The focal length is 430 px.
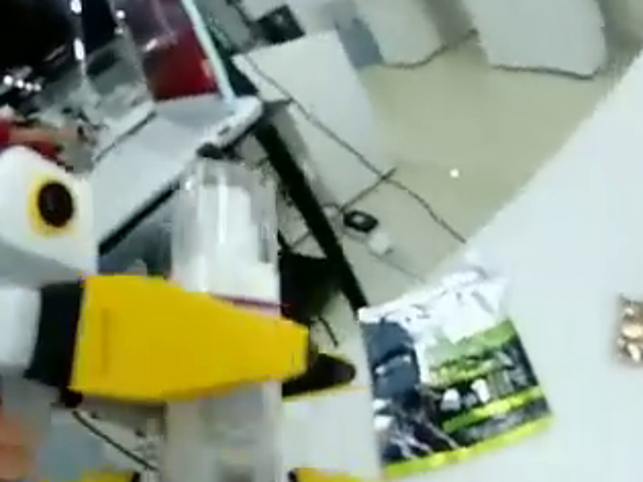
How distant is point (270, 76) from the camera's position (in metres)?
1.690

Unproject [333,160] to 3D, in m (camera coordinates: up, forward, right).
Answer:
(0.361, 1.907, 0.063)

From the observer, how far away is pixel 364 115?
6.246 ft

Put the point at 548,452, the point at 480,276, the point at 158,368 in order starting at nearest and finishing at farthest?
the point at 158,368
the point at 548,452
the point at 480,276

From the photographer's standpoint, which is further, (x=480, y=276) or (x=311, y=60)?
(x=311, y=60)

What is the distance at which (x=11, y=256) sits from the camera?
13.2cm

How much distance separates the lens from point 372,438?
10.64 inches

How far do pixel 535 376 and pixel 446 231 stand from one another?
144.7 centimetres

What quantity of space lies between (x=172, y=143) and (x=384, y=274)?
129.4 cm

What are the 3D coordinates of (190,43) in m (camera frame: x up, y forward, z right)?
(0.174, 0.332, -0.103)

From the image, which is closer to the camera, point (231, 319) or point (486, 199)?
point (231, 319)

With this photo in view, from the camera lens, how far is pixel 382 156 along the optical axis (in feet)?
6.676

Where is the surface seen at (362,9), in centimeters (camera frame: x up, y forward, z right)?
(190.0, 316.9, 43.8)

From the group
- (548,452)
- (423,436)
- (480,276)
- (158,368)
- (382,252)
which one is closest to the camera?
(158,368)

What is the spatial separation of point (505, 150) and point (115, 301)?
6.962ft

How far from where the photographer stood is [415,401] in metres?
0.279

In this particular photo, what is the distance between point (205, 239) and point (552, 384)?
0.253 metres

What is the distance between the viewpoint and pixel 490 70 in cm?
271.9

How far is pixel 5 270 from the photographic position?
13.1cm

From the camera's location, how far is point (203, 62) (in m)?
0.332

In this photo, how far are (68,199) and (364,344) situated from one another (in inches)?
9.98

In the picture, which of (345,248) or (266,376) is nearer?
(266,376)

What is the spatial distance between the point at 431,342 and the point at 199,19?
1.017 feet
